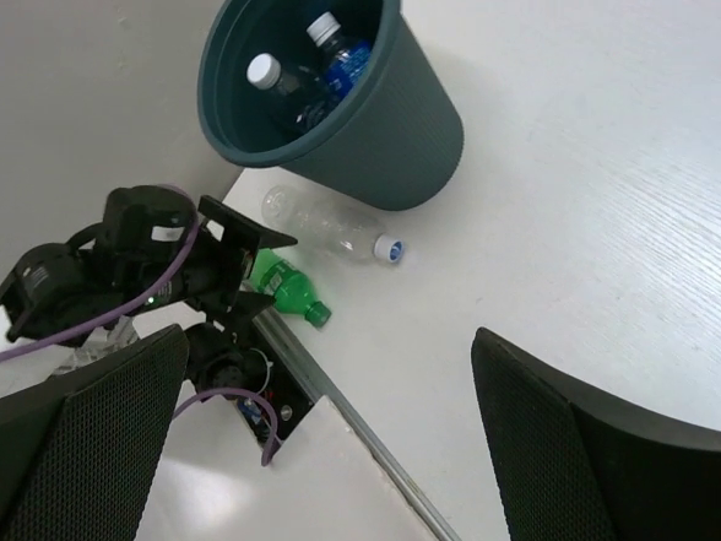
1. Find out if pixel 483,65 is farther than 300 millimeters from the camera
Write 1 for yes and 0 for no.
1
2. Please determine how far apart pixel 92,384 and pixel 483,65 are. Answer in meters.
0.616 meters
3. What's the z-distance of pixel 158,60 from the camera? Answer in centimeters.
65.2 centimeters
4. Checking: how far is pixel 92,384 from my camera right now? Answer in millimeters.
94 millimeters
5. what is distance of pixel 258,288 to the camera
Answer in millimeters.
661 millimeters
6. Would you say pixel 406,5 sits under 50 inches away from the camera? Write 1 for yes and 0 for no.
1
